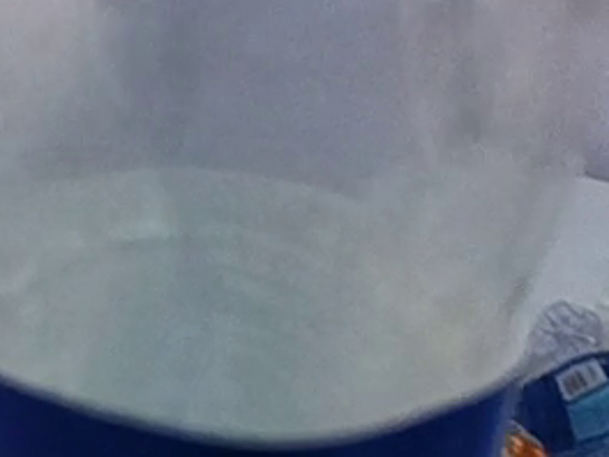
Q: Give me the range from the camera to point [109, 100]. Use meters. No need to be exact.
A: 0.21 meters or so.
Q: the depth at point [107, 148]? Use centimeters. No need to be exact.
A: The camera is 20 centimeters from point [107, 148].
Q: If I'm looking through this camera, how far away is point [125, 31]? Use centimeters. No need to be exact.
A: Roughly 21 centimeters from the viewpoint.
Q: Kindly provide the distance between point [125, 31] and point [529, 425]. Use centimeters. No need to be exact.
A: About 35 centimeters, straight-line.
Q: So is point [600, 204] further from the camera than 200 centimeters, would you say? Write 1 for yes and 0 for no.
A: 0
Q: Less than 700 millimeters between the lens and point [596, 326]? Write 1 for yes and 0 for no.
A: 1
